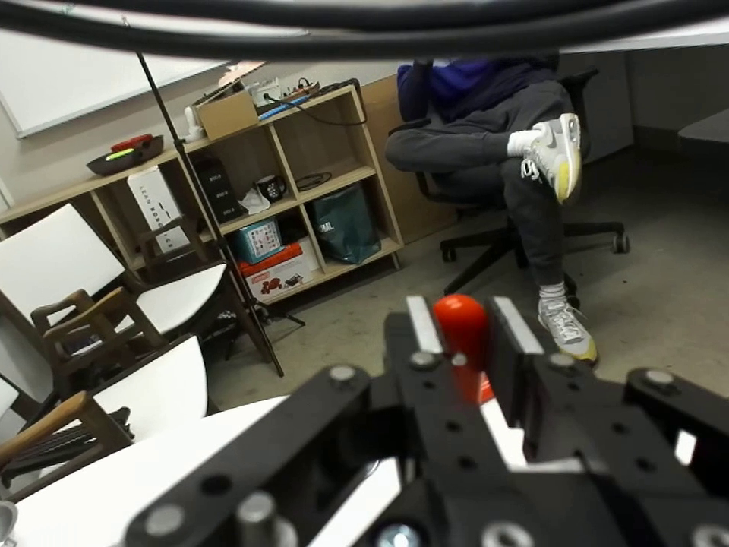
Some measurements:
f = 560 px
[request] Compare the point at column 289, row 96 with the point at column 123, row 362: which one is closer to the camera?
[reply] The point at column 123, row 362
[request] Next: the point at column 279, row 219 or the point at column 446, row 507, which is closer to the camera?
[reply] The point at column 446, row 507
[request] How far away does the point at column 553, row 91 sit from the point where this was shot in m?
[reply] 1.71 m
